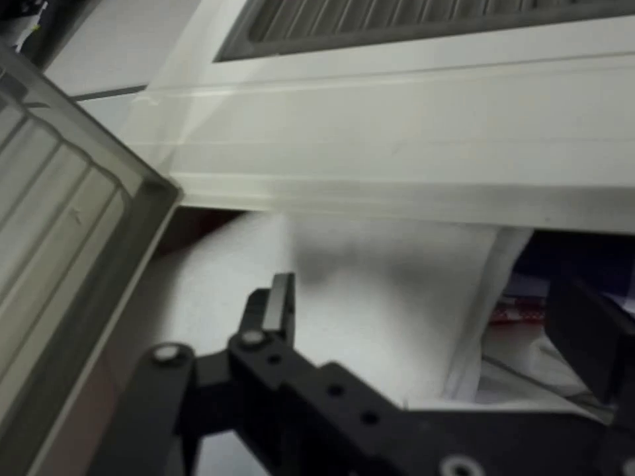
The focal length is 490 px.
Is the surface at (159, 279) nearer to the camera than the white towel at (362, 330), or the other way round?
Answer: The white towel at (362, 330)
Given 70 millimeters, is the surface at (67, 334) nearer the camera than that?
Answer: No
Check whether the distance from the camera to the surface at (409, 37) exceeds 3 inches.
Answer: Yes
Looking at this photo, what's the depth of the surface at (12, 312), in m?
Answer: About 0.144 meters
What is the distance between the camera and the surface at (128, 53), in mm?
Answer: About 1093 millimeters
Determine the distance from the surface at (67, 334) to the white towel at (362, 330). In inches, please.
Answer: About 3.7 inches
